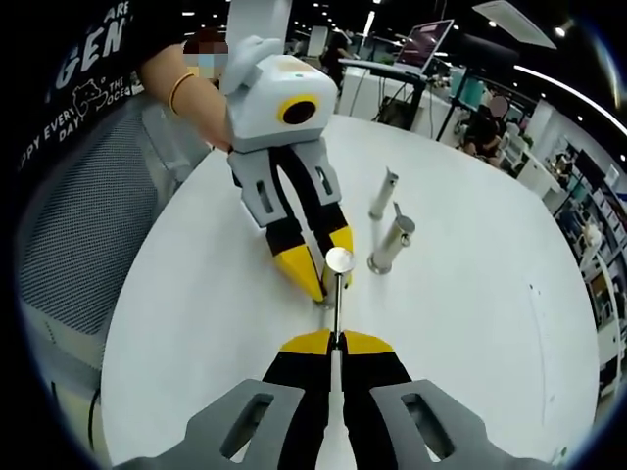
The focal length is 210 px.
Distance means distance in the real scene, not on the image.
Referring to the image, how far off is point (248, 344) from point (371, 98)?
6.752 ft

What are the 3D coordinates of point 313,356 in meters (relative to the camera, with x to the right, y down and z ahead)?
(-0.006, 0.050, 0.077)

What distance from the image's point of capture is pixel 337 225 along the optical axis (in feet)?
0.535

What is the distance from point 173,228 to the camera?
199 mm

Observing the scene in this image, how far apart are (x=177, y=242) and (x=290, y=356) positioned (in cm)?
19.4

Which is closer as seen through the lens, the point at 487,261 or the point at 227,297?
the point at 227,297

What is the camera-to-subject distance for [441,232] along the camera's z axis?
259 millimetres

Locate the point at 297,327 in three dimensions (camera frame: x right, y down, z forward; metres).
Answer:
(-0.025, 0.074, 0.160)

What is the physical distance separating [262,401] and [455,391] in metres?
0.192

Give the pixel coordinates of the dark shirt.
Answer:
[108, 29]

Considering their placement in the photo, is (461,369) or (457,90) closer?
(461,369)

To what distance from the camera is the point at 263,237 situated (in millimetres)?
212

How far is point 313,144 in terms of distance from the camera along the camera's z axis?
16.5cm

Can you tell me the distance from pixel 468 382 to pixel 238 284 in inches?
9.95

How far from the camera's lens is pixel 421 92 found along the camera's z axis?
585 millimetres

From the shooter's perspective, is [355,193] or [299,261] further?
[355,193]

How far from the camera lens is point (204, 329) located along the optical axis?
143 mm

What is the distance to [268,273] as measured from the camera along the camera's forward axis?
18.7 centimetres
